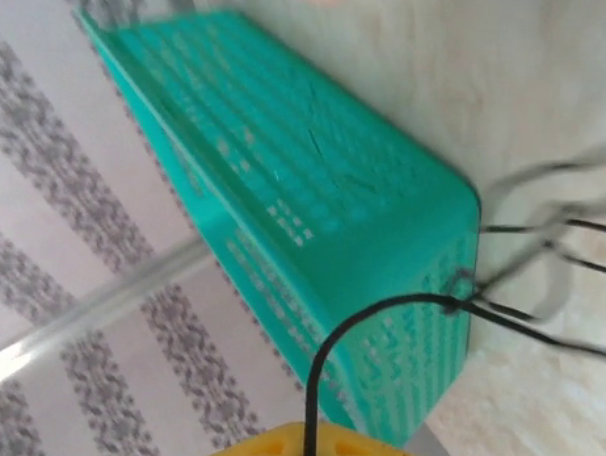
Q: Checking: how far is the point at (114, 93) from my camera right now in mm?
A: 577 mm
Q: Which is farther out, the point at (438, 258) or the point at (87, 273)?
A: the point at (87, 273)
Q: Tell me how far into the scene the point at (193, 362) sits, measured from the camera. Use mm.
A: 739 mm
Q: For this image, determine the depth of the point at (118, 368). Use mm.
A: 745 mm
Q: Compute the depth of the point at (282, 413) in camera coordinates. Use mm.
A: 686 mm
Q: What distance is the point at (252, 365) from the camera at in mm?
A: 727 mm
